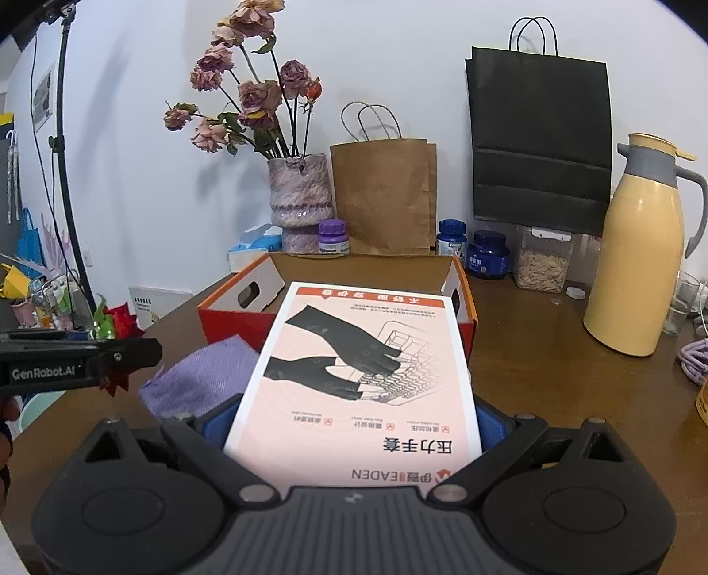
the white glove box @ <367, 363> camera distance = 5 inches
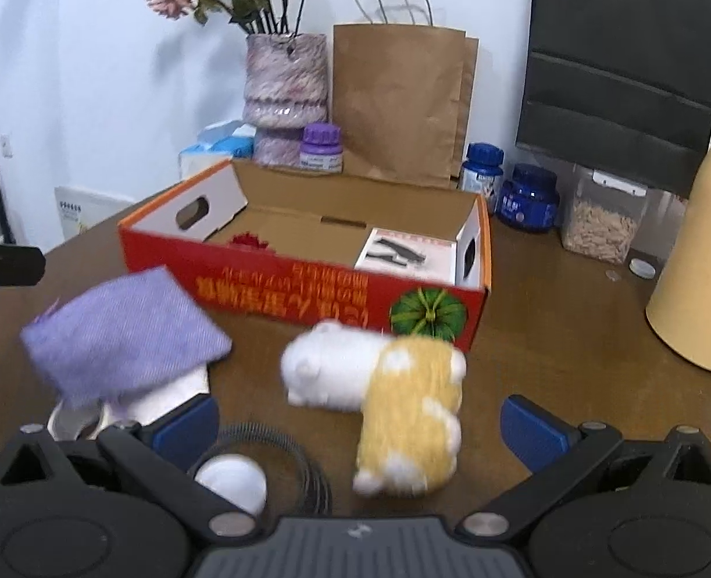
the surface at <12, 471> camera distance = 2 inches
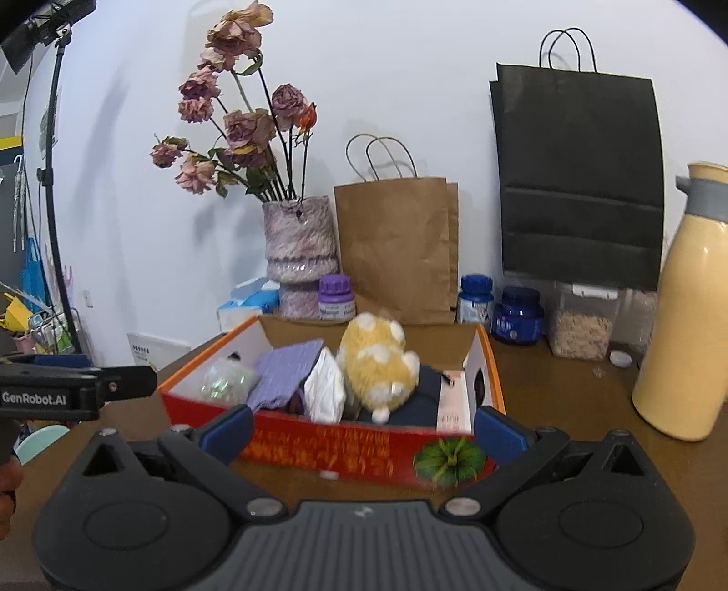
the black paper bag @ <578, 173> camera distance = 14 inches
